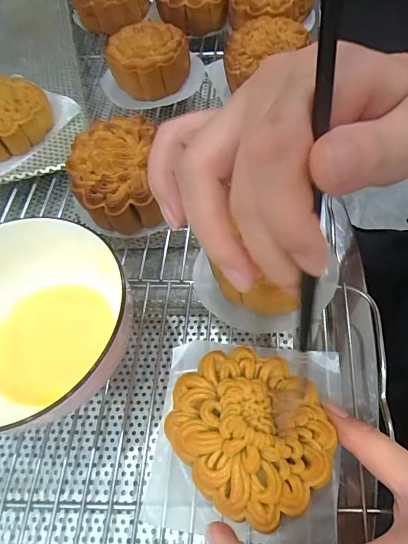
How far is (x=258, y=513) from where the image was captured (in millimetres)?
173

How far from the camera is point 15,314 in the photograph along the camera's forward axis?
0.818 feet

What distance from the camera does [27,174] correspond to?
0.346 m

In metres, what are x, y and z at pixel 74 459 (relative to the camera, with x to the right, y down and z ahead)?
(-0.079, 0.118, 0.255)

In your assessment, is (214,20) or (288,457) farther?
(214,20)

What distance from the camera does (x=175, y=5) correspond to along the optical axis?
1.325 ft

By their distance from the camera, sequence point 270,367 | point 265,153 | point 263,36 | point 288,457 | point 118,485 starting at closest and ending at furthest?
1. point 265,153
2. point 288,457
3. point 270,367
4. point 118,485
5. point 263,36

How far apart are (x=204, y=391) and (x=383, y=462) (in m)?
0.094

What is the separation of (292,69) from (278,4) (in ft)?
1.021

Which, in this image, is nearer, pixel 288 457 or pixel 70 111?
pixel 288 457

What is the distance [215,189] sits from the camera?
0.140 metres

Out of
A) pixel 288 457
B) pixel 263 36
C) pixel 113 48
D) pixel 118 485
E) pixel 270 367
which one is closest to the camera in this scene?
pixel 288 457

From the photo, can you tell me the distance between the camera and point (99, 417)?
26.5 cm

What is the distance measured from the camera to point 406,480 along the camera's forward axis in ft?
0.555

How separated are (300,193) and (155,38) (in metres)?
0.314

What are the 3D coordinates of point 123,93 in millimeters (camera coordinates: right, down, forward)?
(-69, -160, 377)

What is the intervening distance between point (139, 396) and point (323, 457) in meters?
0.131

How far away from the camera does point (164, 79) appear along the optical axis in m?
0.363

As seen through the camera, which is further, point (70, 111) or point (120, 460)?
point (70, 111)

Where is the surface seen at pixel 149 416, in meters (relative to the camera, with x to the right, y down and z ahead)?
(-0.034, 0.094, 0.259)

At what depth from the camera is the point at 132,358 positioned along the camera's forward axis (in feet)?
0.916

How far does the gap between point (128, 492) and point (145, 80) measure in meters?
0.321

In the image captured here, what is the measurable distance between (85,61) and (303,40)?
23.6cm
